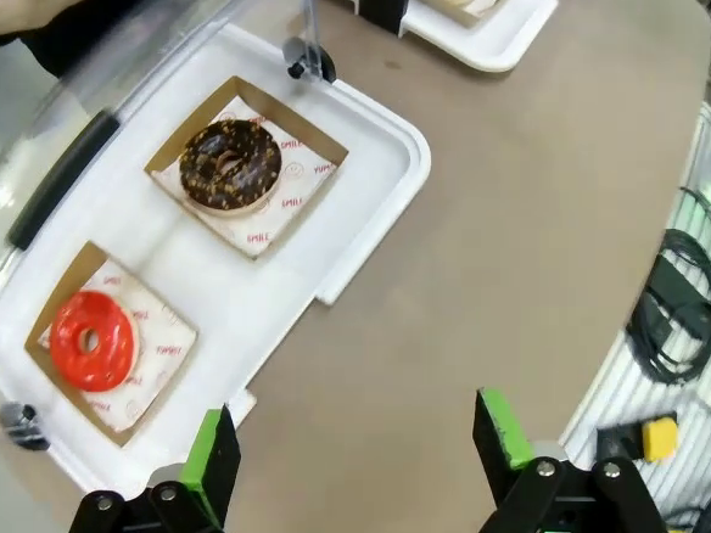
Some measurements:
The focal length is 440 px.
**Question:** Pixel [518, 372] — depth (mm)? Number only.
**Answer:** 379

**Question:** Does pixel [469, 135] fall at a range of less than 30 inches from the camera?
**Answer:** yes

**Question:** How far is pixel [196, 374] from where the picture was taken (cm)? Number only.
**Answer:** 35.7

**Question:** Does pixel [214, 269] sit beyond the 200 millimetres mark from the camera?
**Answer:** yes

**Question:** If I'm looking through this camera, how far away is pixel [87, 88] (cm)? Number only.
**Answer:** 22.2

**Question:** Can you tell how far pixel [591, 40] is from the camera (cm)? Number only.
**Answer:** 46.2

